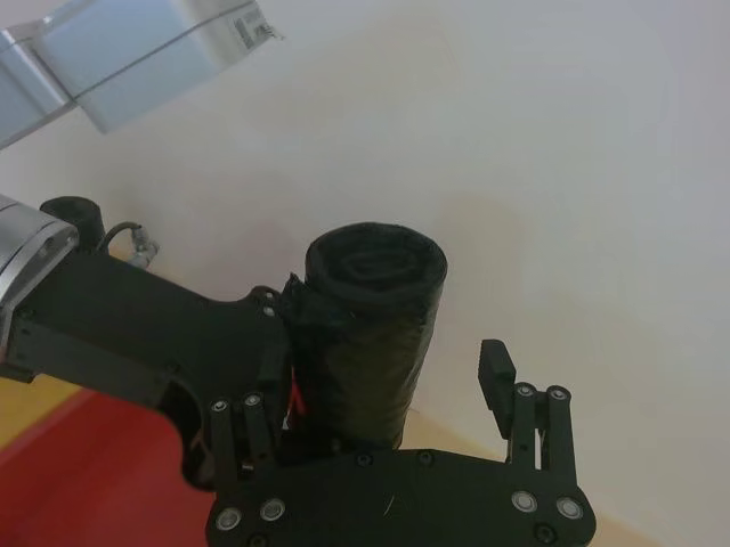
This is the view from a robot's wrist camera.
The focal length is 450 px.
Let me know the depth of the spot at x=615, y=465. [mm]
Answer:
approx. 302 mm
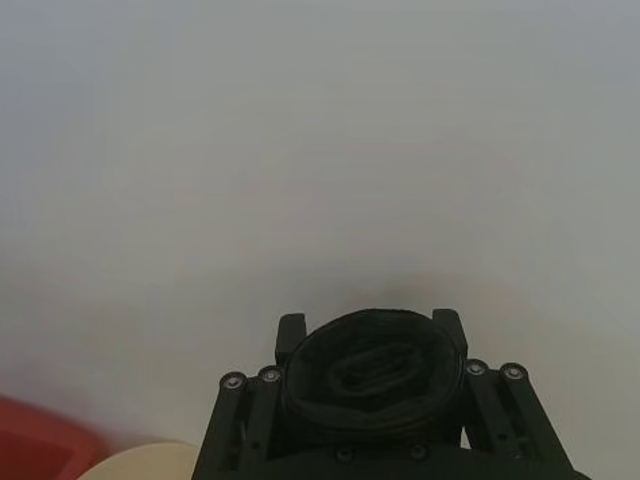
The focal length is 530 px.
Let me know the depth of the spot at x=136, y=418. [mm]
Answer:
approx. 312 mm
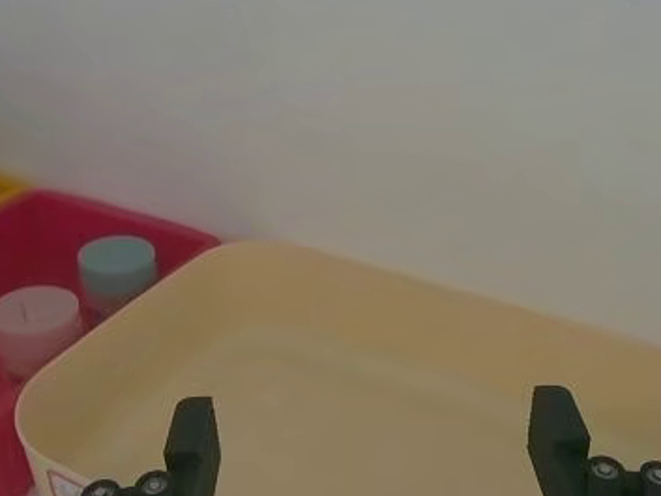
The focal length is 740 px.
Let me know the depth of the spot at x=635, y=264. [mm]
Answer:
approx. 441 mm
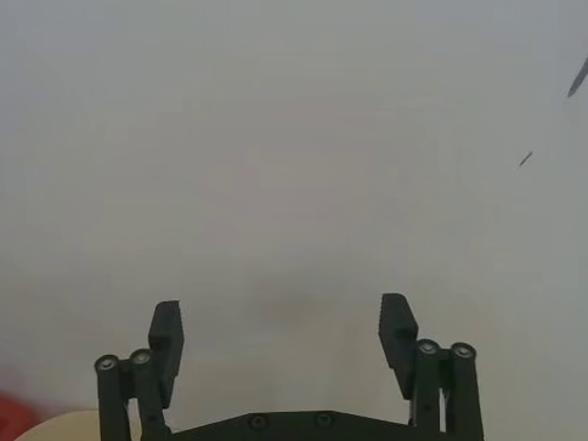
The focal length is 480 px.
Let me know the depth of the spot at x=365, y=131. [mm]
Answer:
approx. 184 mm
